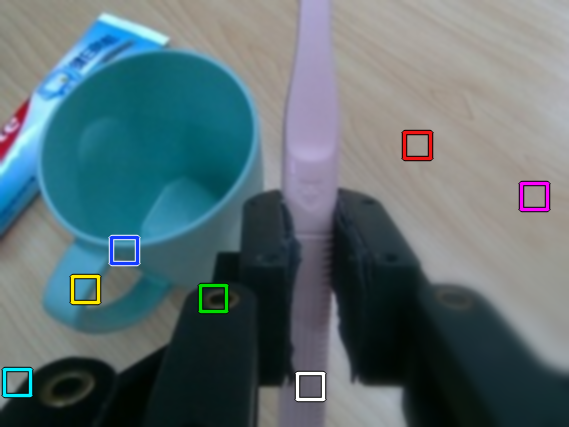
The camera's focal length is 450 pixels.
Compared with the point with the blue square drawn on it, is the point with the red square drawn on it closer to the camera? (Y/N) N.
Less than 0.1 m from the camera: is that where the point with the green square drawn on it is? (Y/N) Y.
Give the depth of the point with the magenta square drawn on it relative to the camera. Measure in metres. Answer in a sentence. The distance from the camera to the point with the magenta square drawn on it is 0.259 m.
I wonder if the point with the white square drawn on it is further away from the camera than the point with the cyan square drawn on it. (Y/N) N.
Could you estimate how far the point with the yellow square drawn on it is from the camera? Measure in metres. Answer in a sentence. The point with the yellow square drawn on it is at a depth of 0.157 m.
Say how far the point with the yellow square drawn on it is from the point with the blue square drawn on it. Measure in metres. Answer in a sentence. Straight-line distance, the point with the yellow square drawn on it to the point with the blue square drawn on it: 0.020 m.
